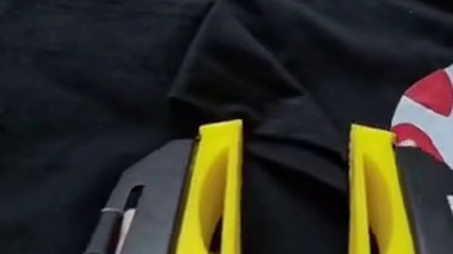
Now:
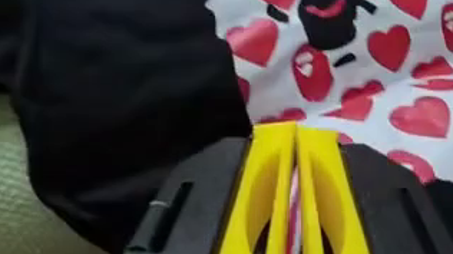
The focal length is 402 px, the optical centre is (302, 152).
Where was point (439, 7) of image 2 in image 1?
out of view
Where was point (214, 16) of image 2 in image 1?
out of view
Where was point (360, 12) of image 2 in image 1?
out of view
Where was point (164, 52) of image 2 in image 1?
out of view
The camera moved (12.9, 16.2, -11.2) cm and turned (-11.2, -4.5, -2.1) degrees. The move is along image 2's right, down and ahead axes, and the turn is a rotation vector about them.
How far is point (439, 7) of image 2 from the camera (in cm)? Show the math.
Same point in image 1: out of view, so can't triangulate
Depth by eye ≈ 33.2 cm
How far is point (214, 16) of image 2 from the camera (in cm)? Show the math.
Same point in image 1: out of view, so can't triangulate
Depth by eye ≈ 28.6 cm
